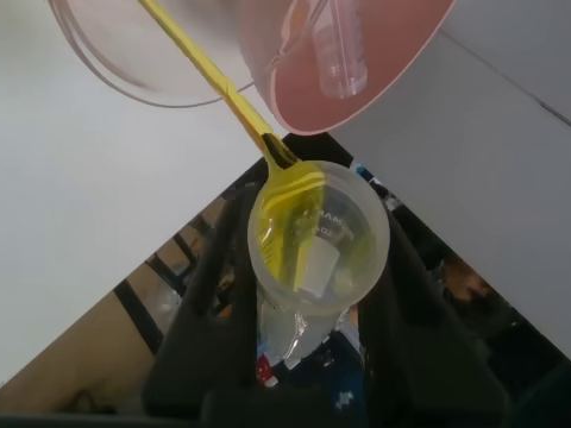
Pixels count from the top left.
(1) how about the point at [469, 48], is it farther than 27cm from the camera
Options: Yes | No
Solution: Yes
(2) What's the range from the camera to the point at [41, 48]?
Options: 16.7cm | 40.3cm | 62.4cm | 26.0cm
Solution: 16.7cm
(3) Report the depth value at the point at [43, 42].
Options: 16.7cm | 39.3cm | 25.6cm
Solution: 16.7cm
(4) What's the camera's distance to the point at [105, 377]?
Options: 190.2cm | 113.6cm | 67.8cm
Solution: 190.2cm
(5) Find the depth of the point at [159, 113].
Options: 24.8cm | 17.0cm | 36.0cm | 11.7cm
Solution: 24.8cm
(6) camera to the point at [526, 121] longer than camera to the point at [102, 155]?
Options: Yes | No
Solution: Yes
